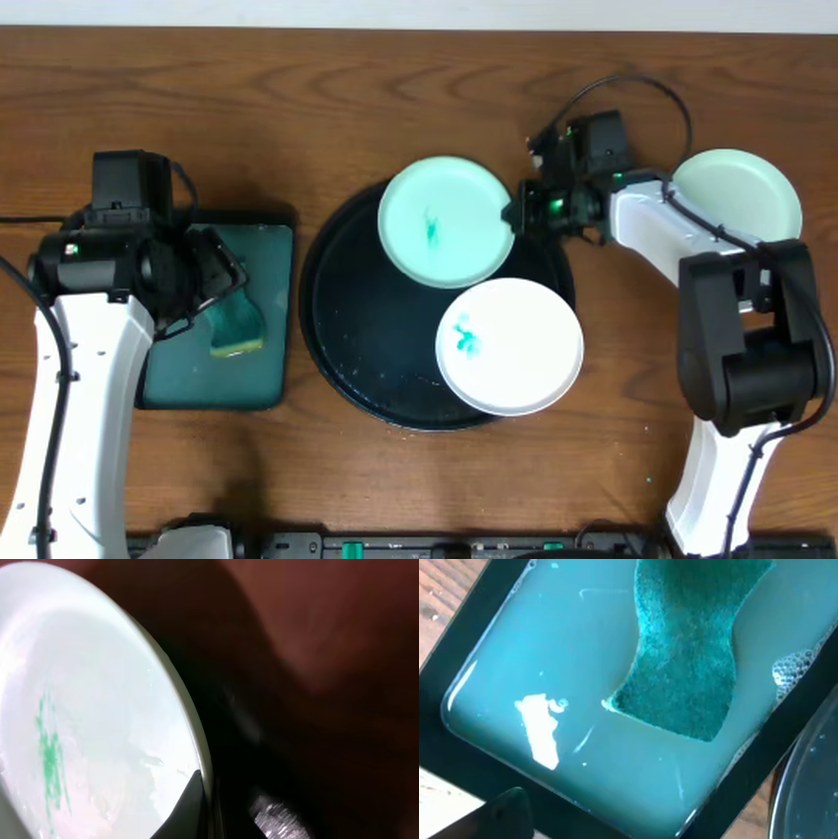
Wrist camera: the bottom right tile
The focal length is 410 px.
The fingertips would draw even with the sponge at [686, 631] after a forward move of 13 cm.
